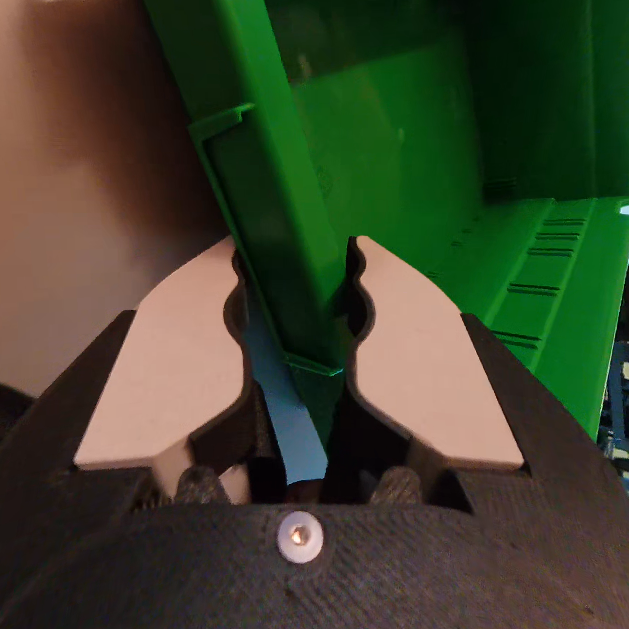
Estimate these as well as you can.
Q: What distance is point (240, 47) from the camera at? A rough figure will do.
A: I'd say 8 cm.
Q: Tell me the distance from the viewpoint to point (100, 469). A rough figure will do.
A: It's 6 cm away.
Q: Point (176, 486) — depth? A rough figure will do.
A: It's 7 cm away.
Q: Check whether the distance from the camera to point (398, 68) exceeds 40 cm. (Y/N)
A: N
